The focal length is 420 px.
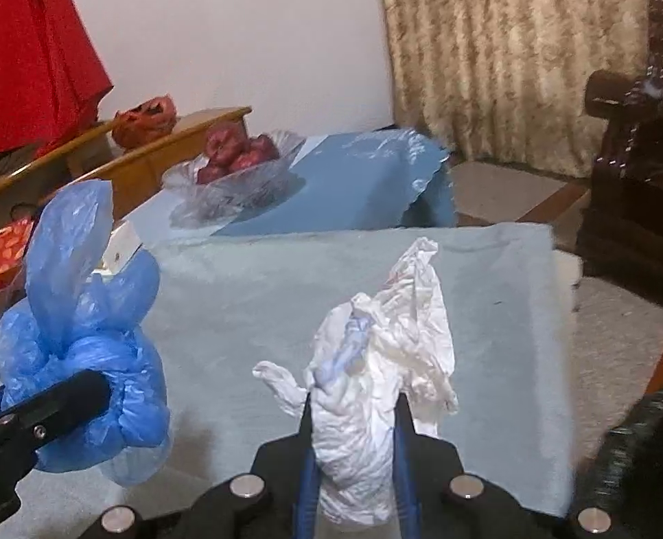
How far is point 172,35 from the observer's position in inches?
61.37

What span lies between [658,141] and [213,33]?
75.47 inches

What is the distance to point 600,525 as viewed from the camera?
0.06 m

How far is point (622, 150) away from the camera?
3.150ft

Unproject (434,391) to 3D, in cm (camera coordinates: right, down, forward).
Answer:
(3.2, 3.8, 12.6)

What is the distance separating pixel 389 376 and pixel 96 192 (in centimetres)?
14.7

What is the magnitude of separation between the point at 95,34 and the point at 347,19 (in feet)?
4.49

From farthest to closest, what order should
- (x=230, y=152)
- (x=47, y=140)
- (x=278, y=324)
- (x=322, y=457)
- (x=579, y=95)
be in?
(x=579, y=95) > (x=47, y=140) > (x=230, y=152) > (x=278, y=324) > (x=322, y=457)

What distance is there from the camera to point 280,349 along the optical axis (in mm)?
385

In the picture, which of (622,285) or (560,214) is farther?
(560,214)

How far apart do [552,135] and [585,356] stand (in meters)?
1.37

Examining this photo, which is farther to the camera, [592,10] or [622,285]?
[592,10]

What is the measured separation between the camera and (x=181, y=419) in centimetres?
33.1

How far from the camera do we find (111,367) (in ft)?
0.50

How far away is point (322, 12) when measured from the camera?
1984 mm

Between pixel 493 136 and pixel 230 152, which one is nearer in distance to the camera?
pixel 230 152

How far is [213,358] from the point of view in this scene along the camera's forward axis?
1.285 ft

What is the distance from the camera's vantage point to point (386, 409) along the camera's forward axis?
0.11m

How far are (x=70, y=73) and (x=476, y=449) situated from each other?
57.77 inches

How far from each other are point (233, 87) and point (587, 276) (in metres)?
1.70

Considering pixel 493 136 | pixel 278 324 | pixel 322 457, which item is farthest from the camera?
pixel 493 136

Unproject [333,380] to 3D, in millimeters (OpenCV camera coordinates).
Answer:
(1, 29, 108)

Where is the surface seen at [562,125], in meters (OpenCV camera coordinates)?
(1.114, -0.733, 1.757)
